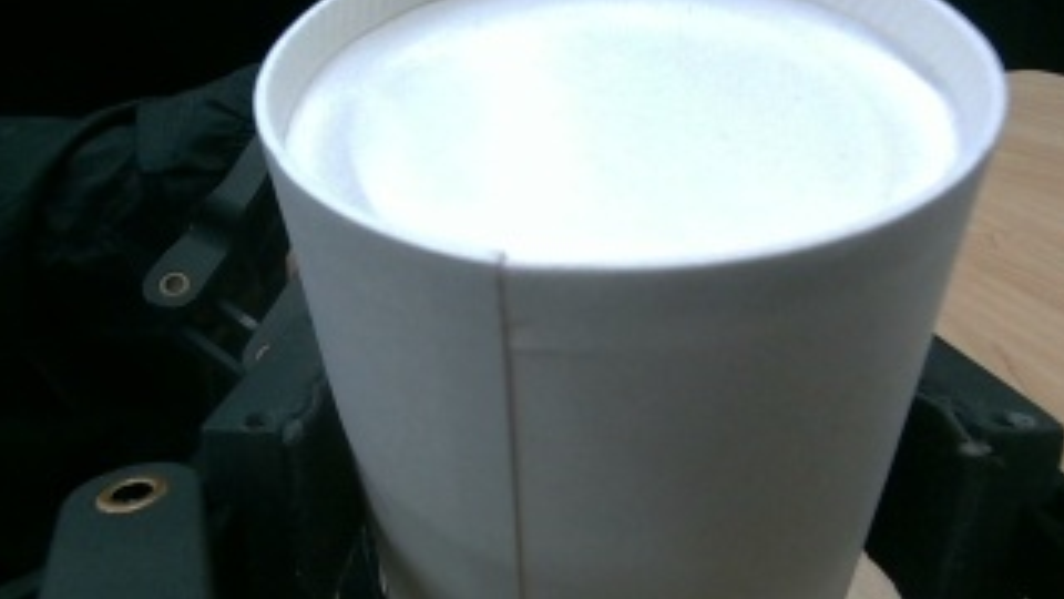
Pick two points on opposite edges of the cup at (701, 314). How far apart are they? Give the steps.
Real size: about 4.9 cm
Edge pixels: (314, 314), (935, 314)
Size in the image = 935 - 314 = 621 px
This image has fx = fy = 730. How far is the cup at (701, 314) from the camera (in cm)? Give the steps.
Distance from the camera = focal length * real size / size in the image = 730 * 4.9 / 621 = 5.8 cm
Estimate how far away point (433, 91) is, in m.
0.07
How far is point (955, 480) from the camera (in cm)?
6.8
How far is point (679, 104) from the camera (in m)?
0.06
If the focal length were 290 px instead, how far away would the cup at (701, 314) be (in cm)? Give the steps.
Distance from the camera = focal length * real size / size in the image = 290 * 4.9 / 621 = 2.3 cm
